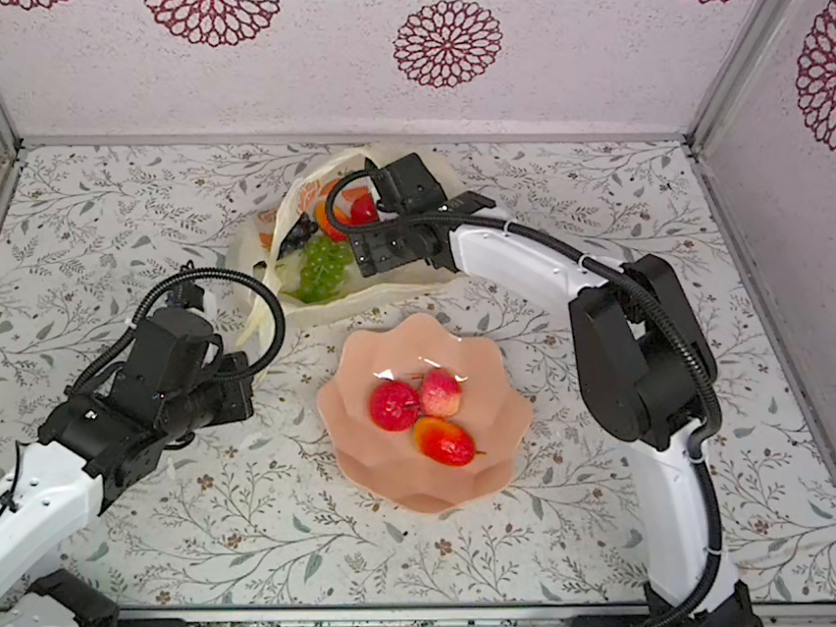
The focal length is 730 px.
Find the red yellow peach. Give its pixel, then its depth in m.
(443, 393), 0.885 m
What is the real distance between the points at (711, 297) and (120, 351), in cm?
84.3
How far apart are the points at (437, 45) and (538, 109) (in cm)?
23.5
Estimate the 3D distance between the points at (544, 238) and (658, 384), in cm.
16.0
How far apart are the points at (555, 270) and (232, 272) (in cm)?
27.9
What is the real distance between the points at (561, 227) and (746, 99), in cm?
37.4
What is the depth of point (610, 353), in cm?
56.2
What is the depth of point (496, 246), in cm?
68.8
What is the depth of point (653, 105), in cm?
124.0
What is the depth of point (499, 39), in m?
1.141
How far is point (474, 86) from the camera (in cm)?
121.2
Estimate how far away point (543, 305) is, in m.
0.654
